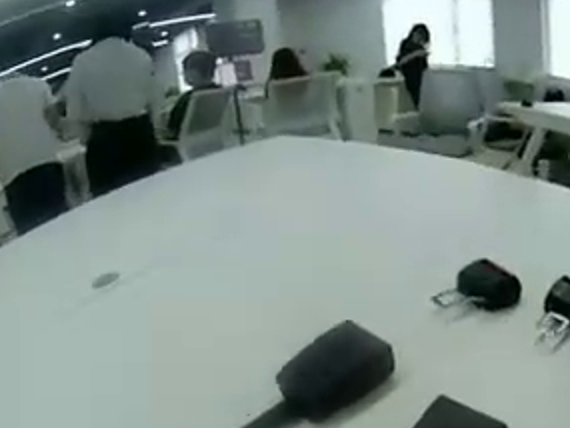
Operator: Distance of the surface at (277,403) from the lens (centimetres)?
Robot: 28.5cm or so.
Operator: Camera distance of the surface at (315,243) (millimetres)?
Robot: Looks like 567mm.
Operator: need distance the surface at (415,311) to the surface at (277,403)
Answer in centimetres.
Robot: It comes to 16.9cm.
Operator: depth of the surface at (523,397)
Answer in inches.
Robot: Looks like 10.0in.
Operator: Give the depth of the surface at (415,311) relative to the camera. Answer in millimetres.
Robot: Depth: 381mm.
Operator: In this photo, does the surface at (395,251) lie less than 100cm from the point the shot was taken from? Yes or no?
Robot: Yes
